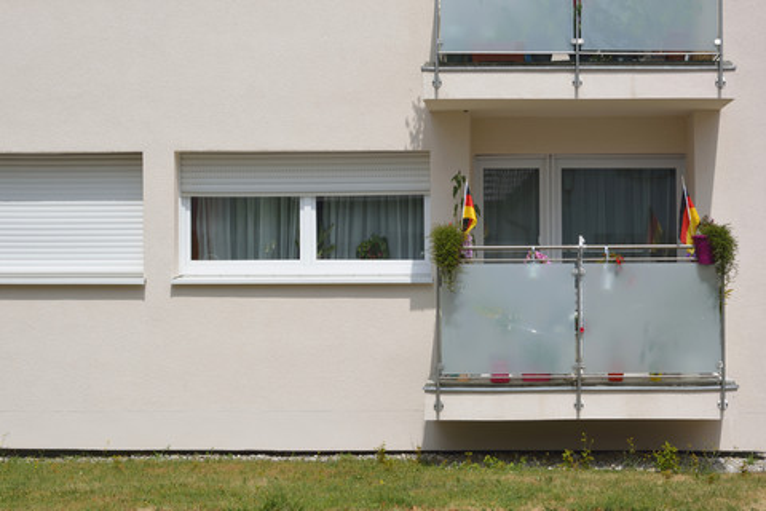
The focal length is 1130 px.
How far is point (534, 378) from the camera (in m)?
10.539
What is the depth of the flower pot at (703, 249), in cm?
1044.9
